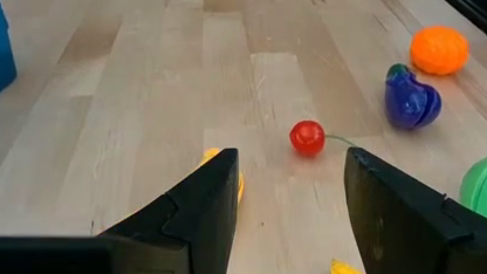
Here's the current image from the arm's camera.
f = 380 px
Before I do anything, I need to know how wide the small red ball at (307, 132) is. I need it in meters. About 0.024 meters
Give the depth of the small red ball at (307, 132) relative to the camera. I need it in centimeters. About 26.5 centimeters
